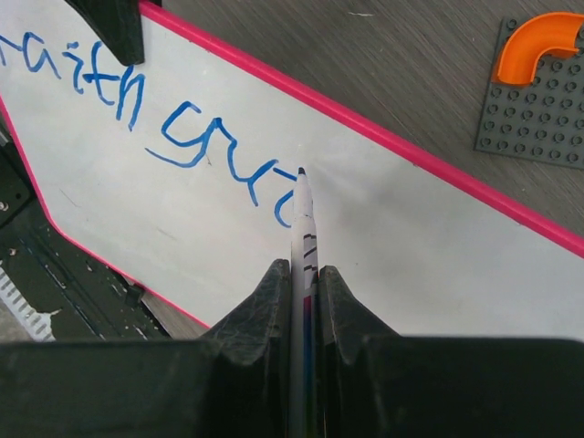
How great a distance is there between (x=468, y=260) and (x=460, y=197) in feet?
0.120

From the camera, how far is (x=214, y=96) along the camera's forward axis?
19.6 centimetres

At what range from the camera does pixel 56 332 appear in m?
0.459

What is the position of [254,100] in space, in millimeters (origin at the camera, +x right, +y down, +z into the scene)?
(-17, -55, 185)

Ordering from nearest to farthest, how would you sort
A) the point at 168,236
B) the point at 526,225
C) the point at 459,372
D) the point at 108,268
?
the point at 459,372 → the point at 526,225 → the point at 168,236 → the point at 108,268

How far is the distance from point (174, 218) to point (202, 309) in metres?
0.122

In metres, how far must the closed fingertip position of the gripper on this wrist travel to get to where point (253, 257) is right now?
0.130

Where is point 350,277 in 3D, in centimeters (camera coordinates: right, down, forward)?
(3.5, 3.5, 23.4)

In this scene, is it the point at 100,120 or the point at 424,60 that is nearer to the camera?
the point at 100,120

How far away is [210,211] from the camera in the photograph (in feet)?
0.862

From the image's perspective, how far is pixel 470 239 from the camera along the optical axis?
6.87 inches

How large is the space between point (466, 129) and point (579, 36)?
0.415 ft

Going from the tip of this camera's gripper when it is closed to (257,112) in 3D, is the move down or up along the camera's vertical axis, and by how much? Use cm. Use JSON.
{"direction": "up", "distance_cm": 7.0}

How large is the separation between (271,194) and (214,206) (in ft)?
0.170

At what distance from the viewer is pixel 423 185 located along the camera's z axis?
0.554ft

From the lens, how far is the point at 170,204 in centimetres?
28.3

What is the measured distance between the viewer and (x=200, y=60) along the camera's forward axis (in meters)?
0.186

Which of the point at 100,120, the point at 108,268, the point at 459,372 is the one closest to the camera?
the point at 459,372

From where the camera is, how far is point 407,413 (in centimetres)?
3.2

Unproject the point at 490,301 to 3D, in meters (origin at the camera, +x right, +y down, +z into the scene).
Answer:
(0.101, 0.042, 0.193)

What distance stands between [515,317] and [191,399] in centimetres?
19.9

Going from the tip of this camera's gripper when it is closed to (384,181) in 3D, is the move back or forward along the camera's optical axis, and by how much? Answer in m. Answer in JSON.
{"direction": "forward", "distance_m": 0.029}

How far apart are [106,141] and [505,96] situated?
13.65 inches

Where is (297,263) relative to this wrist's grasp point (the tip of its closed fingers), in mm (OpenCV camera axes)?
(-4, -5, -11)

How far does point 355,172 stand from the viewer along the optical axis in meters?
0.183

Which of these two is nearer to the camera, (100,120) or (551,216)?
(100,120)

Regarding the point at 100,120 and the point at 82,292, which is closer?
the point at 100,120
